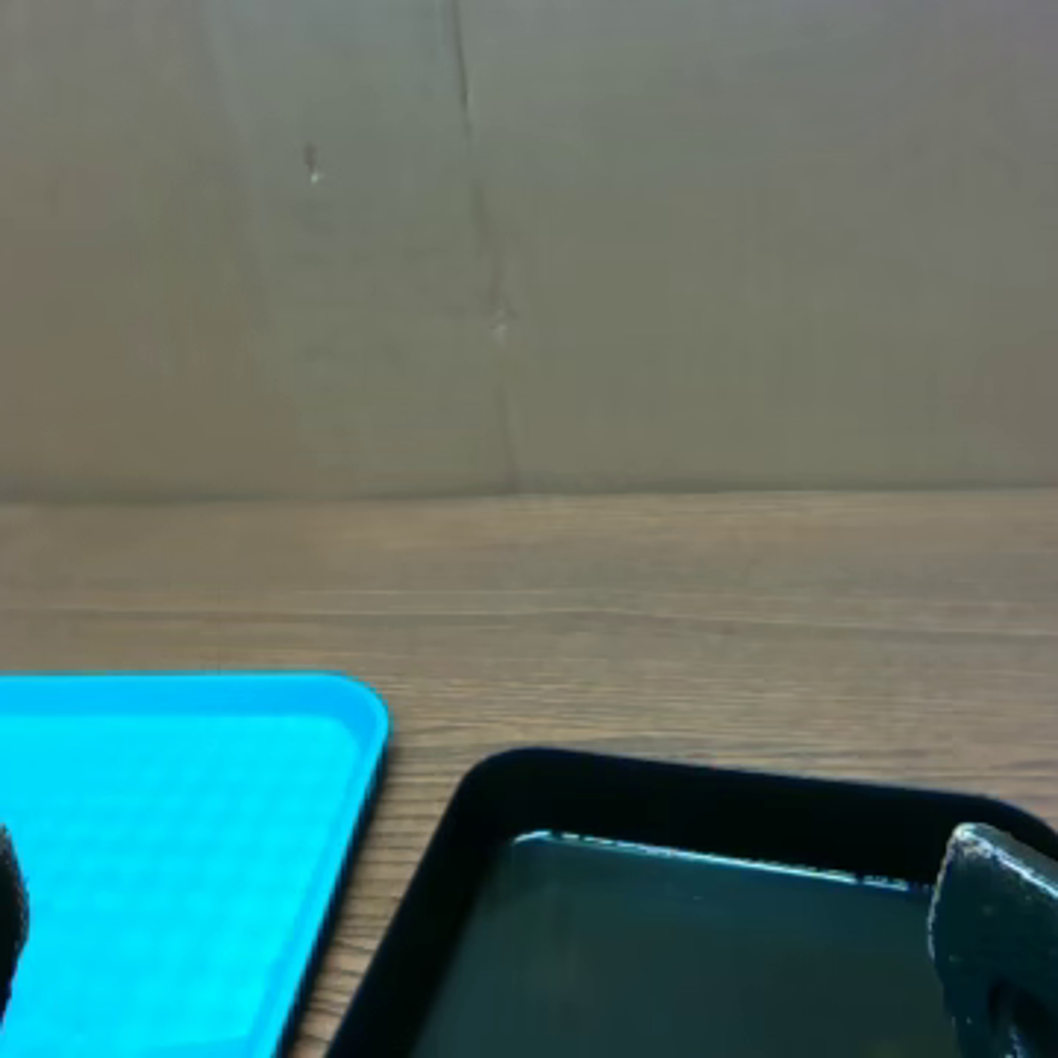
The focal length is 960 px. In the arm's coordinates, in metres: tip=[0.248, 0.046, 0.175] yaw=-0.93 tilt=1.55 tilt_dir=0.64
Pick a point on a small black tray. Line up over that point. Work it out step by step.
Small black tray: at (662, 909)
Going straight down, the gripper lands: below the picture
Gap right in the picture ≈ 0.040 m
Gap up in the picture ≈ 0.160 m
Picture right, in the arm's axes = (cos(yaw), sin(yaw)) = (cos(-0.93), sin(-0.93)) = (0.598, -0.802)
Picture up, in the arm's axes = (-sin(yaw), cos(yaw)) = (0.802, 0.598)
Move = gap right × picture right + gap up × picture up = 0.040 × (0.598, -0.802) + 0.160 × (0.802, 0.598) = (0.152, 0.064) m
New position = tip + move = (0.248, 0.046) + (0.152, 0.064) = (0.400, 0.110) m
Distance to move = √(0.152² + 0.064²) = 0.165 m
Lined up already (within 0.02 m)? 0.165 ≥ 0.02, so no
